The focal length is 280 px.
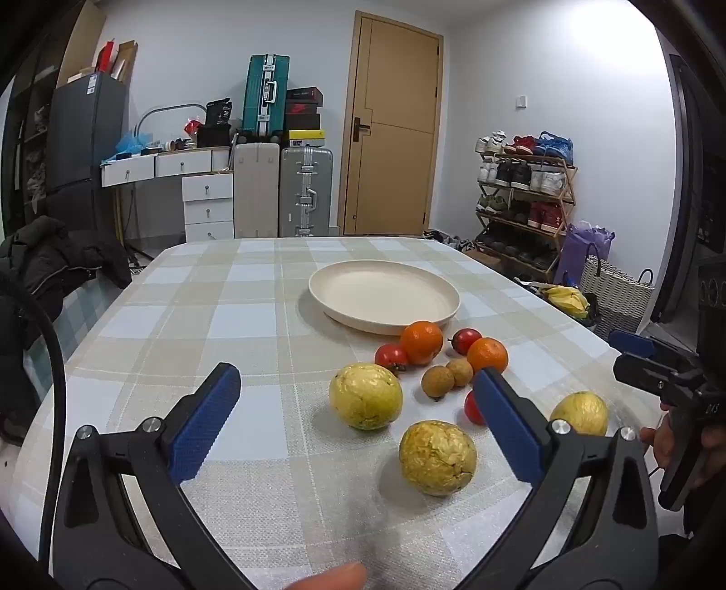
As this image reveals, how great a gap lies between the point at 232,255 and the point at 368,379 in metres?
0.54

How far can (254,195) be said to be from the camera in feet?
6.69

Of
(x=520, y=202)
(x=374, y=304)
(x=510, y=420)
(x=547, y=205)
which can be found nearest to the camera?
(x=510, y=420)

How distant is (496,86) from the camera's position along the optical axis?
7.094 ft

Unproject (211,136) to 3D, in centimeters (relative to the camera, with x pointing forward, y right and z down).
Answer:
(183.3, -118.4, -121.7)

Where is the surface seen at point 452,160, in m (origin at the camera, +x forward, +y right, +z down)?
(3.253, 1.264, -1.622)

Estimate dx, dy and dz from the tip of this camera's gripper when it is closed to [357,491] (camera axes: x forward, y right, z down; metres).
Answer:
(0.036, 0.002, 0.120)

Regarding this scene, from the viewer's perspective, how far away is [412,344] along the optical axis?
0.30 metres

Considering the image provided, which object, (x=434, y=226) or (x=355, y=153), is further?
(x=434, y=226)

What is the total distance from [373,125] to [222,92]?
70.57 inches

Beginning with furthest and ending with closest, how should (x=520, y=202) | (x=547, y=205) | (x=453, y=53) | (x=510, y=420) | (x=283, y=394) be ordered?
(x=453, y=53) → (x=520, y=202) → (x=547, y=205) → (x=283, y=394) → (x=510, y=420)

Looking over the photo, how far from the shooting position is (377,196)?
3392mm

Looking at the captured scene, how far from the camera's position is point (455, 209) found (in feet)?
10.95

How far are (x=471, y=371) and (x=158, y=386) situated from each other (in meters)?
0.34

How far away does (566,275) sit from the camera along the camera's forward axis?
1.00 m

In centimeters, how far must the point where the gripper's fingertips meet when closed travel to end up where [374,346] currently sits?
22.3

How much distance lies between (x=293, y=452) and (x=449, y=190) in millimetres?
3730

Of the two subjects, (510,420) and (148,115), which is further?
(148,115)

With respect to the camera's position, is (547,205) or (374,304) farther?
(547,205)

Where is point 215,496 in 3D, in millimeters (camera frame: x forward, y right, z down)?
(141, -103, 157)

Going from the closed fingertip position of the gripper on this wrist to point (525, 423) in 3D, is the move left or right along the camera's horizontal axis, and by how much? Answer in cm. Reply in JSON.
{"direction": "right", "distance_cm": 5.0}

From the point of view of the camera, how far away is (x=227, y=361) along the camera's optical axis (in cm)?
28.9

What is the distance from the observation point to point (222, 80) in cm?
204.4

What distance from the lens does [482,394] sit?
0.309 ft

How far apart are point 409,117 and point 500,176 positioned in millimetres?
1727

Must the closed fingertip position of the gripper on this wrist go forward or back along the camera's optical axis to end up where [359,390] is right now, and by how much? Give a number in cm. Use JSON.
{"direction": "forward", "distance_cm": 7.7}

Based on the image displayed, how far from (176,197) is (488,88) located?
11.894 feet
